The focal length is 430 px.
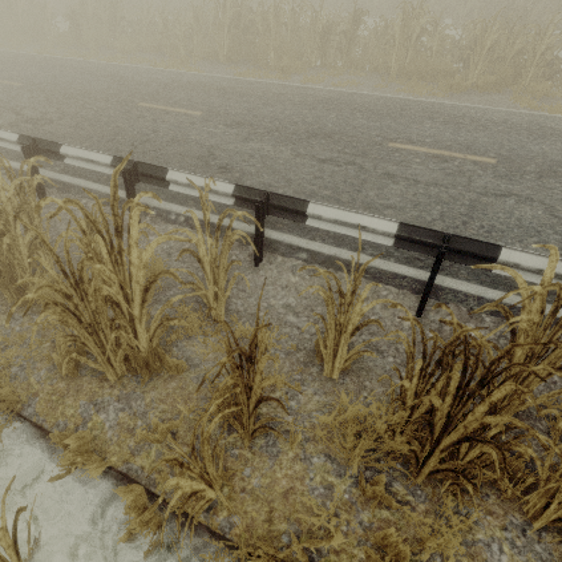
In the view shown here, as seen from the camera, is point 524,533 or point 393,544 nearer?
point 393,544

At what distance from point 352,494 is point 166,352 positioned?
2202mm

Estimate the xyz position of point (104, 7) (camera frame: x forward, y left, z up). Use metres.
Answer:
(16.62, 7.01, 10.67)

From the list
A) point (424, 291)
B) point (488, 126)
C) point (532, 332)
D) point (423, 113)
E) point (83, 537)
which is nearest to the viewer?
point (532, 332)

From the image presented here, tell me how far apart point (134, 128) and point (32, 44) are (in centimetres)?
1302

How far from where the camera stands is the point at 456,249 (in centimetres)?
465

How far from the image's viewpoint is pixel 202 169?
736 cm

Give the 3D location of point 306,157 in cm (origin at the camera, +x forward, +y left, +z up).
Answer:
(779, -38, 215)

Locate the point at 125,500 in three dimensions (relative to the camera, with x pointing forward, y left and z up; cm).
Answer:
(333, 132, -186)

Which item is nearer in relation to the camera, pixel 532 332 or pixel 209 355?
pixel 532 332

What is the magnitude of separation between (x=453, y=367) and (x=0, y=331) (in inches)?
176

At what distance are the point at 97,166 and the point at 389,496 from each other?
5.74 meters

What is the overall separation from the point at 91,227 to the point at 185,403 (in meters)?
2.16

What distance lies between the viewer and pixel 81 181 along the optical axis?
22.9 ft

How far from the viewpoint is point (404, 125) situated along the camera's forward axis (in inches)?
364

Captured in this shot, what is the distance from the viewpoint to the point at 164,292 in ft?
16.5

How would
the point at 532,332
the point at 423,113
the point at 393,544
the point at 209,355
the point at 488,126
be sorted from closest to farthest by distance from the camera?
the point at 393,544
the point at 532,332
the point at 209,355
the point at 488,126
the point at 423,113

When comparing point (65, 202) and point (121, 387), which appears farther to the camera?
point (121, 387)

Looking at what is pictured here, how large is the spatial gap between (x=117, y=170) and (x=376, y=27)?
14868 millimetres

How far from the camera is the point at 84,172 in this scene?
7231mm

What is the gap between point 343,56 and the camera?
14124mm

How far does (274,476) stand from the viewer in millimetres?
3353

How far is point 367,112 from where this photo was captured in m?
9.95
